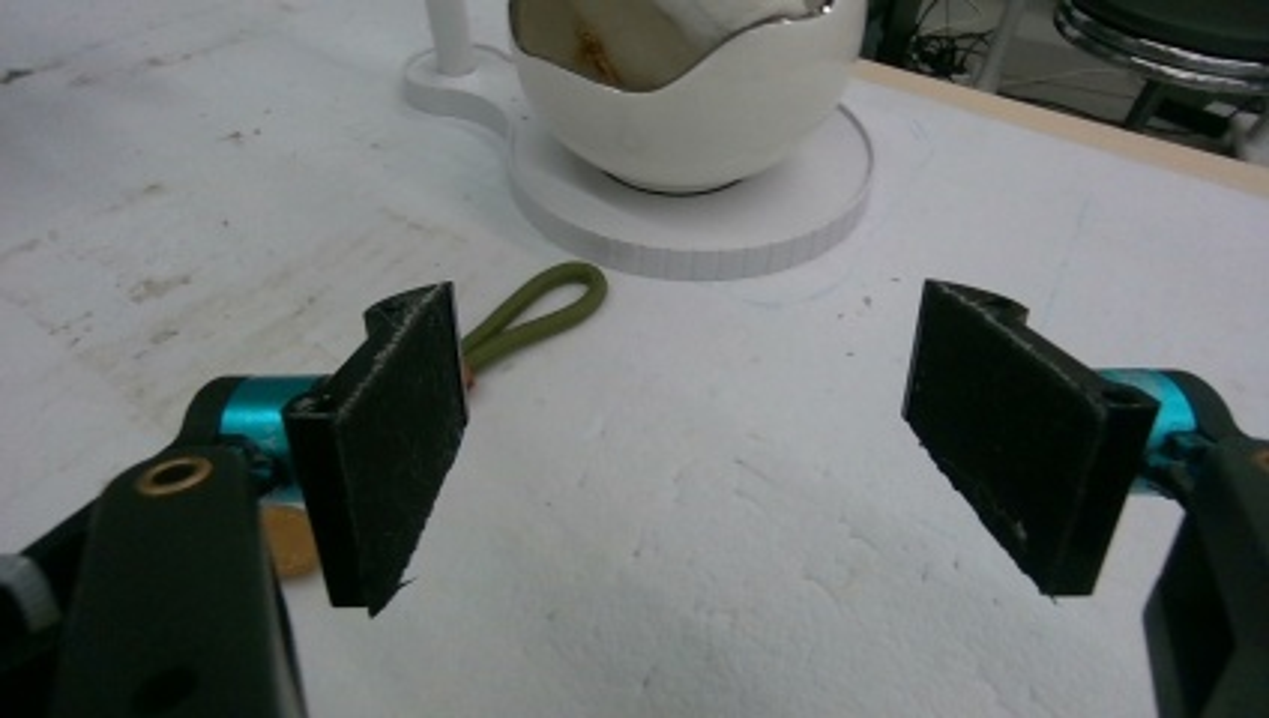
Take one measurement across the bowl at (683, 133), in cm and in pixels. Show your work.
Actual span ~ 11.5 cm
Edge pixels: (528, 97), (839, 97)
Span in pixels = 839 - 528 = 311 px
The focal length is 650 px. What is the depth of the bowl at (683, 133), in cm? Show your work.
Distance = focal length * actual span / span in pixels = 650 * 11.5 / 311 = 24.0 cm
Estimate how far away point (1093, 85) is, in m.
1.72
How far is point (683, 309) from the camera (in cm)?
24.2
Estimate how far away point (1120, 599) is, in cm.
16.8
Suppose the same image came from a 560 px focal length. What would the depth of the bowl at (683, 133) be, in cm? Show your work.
Distance = focal length * actual span / span in pixels = 560 * 11.5 / 311 = 20.7 cm
